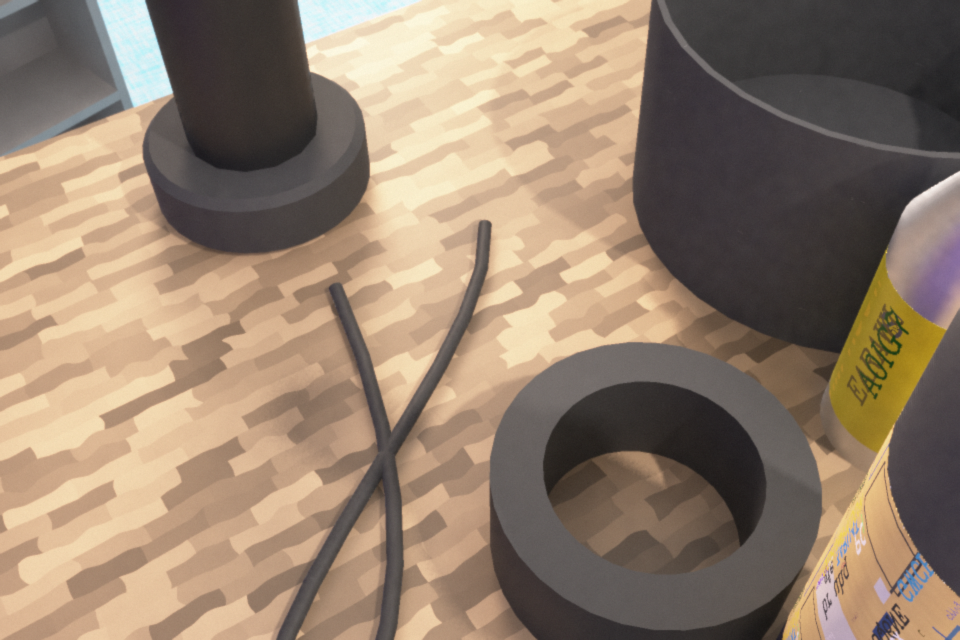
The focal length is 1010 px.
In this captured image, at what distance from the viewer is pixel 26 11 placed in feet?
5.14

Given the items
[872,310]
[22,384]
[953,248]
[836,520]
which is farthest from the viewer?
[22,384]

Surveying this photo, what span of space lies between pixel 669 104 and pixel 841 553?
215 millimetres

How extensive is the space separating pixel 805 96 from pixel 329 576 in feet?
1.17

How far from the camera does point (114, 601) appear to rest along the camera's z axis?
0.37 meters

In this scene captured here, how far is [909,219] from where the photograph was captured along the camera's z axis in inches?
13.23

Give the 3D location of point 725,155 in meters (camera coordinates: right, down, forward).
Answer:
(0.095, -0.064, 0.394)

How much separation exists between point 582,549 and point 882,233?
16.7 cm

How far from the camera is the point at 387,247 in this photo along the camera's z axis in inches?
18.97

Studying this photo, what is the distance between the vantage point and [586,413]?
37.8 cm

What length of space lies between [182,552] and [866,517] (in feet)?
0.82

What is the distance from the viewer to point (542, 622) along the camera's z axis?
34.6 cm

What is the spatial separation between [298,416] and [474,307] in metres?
0.09

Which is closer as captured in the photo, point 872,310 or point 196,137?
point 872,310

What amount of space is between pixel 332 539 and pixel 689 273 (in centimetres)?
19.7

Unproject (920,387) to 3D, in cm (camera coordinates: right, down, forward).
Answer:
(9.4, 1.4, 21.8)

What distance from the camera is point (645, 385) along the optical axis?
0.37m

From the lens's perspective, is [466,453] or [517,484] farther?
[466,453]

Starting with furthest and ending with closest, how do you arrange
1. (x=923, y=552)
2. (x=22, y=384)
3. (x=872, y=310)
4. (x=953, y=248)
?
(x=22, y=384) > (x=872, y=310) > (x=953, y=248) > (x=923, y=552)

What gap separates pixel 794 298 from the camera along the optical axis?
422 millimetres

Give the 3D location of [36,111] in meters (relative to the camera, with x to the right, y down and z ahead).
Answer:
(-0.672, -0.316, 1.537)

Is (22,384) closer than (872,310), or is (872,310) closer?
(872,310)

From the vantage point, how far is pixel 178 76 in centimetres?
43.3
